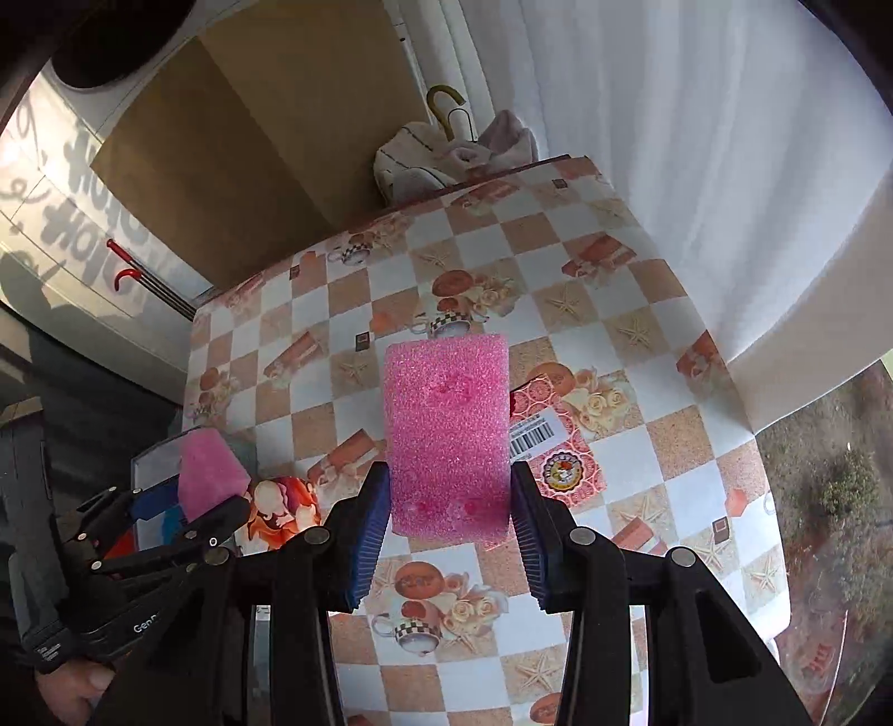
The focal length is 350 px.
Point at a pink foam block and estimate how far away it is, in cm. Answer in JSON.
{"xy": [445, 389], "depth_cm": 11.2}
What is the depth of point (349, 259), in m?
0.48
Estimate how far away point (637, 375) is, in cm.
32.9
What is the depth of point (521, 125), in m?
0.57
